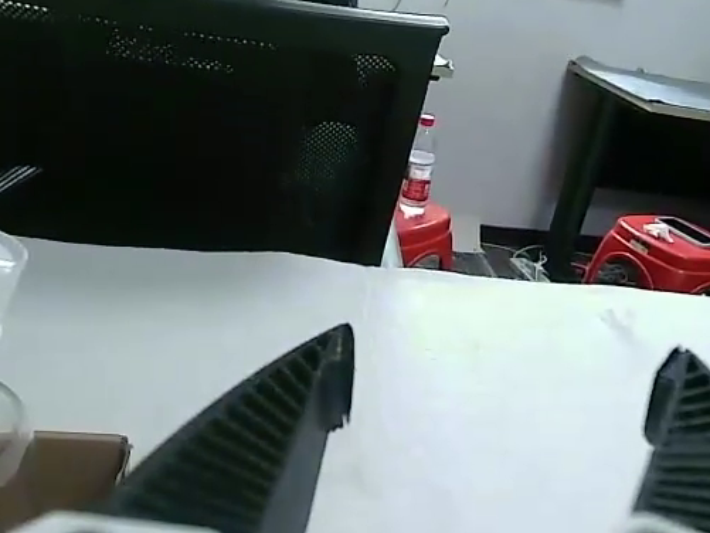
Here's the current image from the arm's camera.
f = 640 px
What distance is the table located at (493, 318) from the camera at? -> approx. 0.458 metres
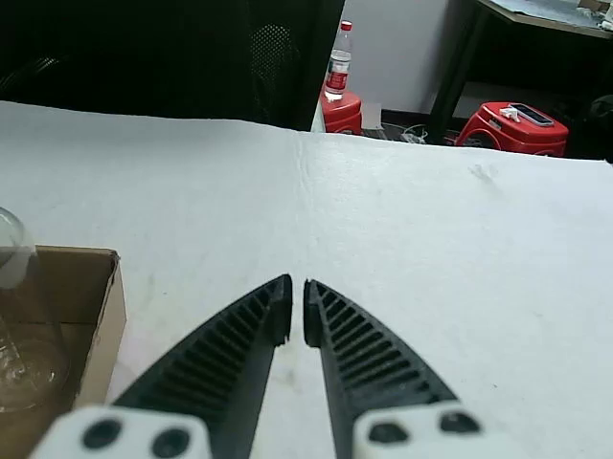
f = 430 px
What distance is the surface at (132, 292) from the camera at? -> approx. 0.257 metres
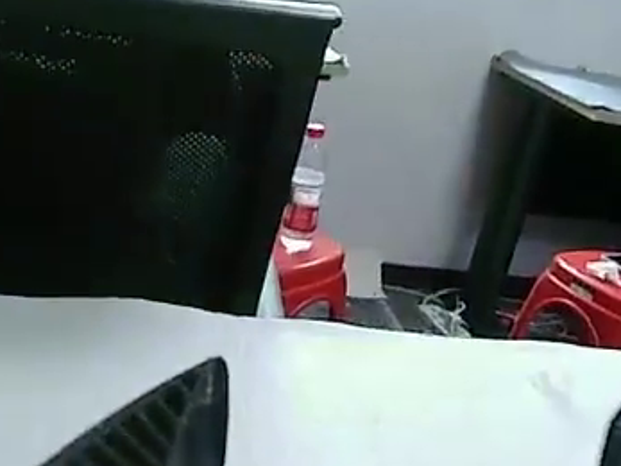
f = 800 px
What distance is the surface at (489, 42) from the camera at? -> approx. 2.180 metres
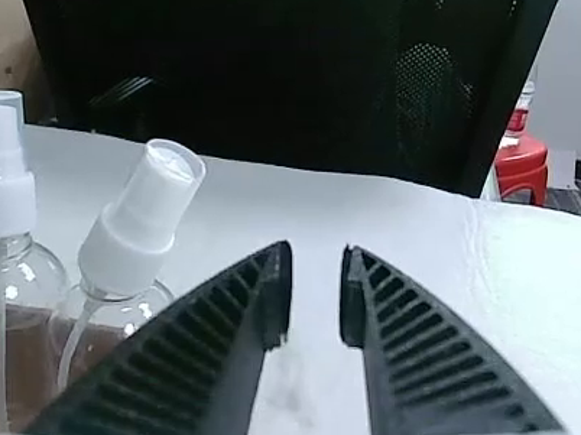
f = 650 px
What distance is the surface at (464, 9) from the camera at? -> approx. 0.474 metres
